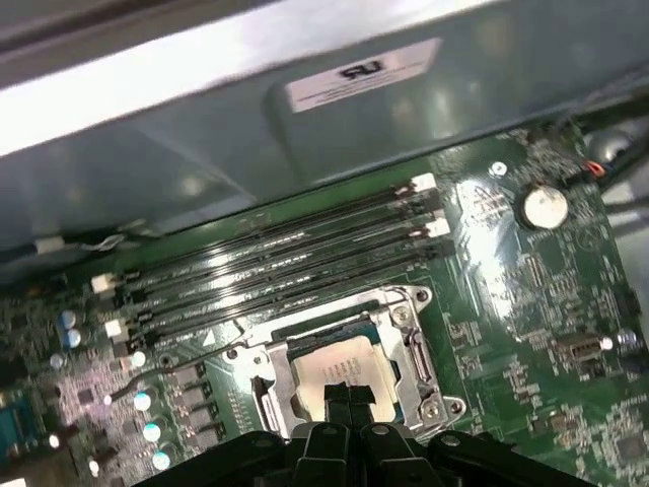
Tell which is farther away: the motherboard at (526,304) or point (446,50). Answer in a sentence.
Ranking the motherboard at (526,304) and point (446,50) by depth, the farther comes out as the motherboard at (526,304).
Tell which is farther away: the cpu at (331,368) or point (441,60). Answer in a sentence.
Ranking the cpu at (331,368) and point (441,60) by depth, the farther comes out as the cpu at (331,368).
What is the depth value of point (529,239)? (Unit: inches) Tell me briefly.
The photo places point (529,239) at a depth of 7.6 inches.
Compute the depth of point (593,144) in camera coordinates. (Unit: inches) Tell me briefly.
Point (593,144) has a depth from the camera of 8.2 inches.
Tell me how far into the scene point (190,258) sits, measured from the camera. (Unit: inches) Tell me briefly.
Point (190,258) lies at roughly 7.6 inches from the camera.
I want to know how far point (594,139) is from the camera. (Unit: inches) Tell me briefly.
The distance from the camera to point (594,139) is 8.2 inches.
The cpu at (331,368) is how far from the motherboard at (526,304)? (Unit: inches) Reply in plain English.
Straight-line distance, the motherboard at (526,304) to the cpu at (331,368): 3.9 inches.
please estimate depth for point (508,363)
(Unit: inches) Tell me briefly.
Point (508,363) lies at roughly 7.6 inches from the camera.
